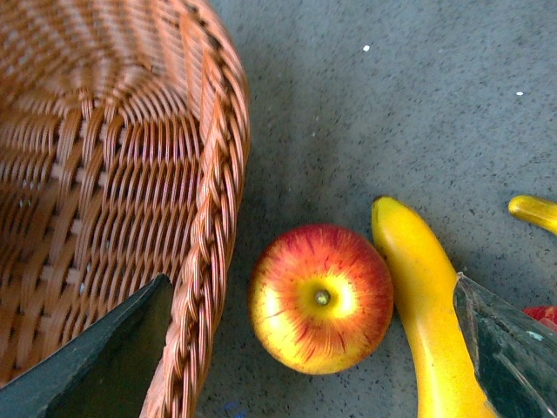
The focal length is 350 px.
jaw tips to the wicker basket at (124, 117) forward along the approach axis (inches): 6
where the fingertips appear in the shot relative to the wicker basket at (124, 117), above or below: below
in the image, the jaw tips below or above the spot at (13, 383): above
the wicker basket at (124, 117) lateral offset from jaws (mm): left 112
